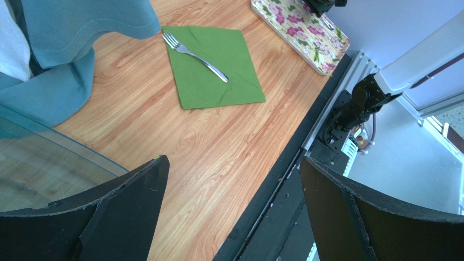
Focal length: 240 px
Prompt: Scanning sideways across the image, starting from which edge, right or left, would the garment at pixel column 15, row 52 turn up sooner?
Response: left

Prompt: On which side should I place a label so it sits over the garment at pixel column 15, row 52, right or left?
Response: left

